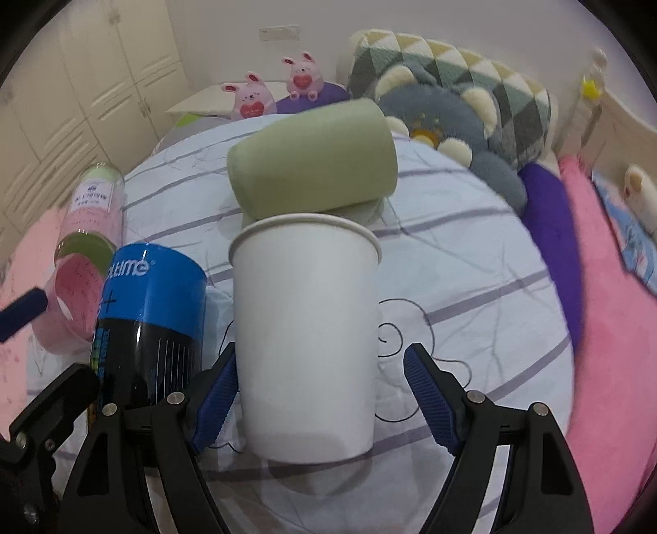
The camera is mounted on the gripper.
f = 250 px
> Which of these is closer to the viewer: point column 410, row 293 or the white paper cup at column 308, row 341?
white paper cup at column 308, row 341
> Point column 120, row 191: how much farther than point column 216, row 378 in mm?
107
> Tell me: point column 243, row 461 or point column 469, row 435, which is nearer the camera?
point column 469, row 435
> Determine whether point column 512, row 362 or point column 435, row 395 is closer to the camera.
point column 435, row 395
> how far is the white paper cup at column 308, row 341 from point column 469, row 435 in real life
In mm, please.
61
